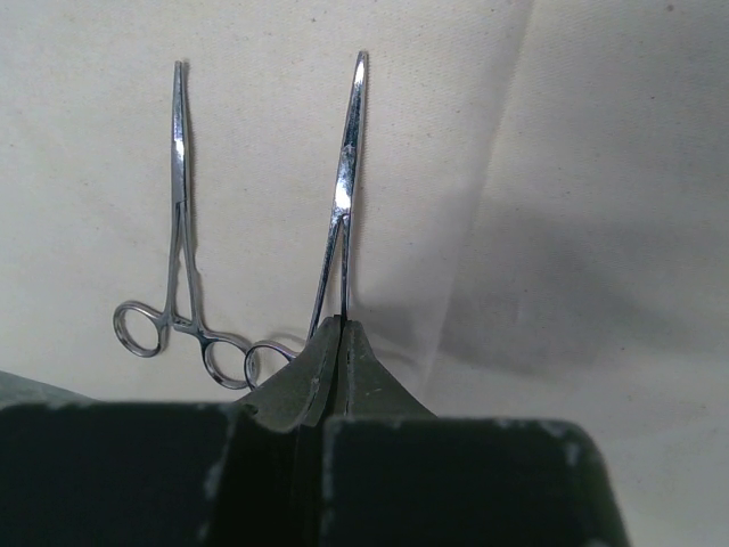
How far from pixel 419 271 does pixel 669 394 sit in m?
0.09

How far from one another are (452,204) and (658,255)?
0.06 m

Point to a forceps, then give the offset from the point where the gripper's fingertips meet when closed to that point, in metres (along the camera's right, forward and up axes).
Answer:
(344, 194), offset (0.000, -0.014, 0.043)

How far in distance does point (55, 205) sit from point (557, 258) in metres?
0.18

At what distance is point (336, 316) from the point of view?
148mm

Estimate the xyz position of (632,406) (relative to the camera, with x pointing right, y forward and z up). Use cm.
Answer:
(9.3, 15.1, -4.5)

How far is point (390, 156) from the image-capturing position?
5.04 inches

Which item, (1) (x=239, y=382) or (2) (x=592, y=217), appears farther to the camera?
(1) (x=239, y=382)

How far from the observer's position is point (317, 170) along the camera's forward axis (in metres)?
0.14

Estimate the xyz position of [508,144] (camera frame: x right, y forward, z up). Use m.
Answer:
(0.039, 0.119, 0.035)

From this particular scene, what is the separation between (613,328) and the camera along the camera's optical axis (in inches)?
5.45

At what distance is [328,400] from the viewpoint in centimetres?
8.4

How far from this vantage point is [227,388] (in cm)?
19.3

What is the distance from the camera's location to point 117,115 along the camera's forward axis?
0.466 feet

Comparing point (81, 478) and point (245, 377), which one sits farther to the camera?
point (245, 377)

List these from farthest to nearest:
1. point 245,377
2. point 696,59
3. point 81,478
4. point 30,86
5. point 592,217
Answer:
point 245,377
point 30,86
point 592,217
point 696,59
point 81,478

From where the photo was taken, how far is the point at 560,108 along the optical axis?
0.367 ft
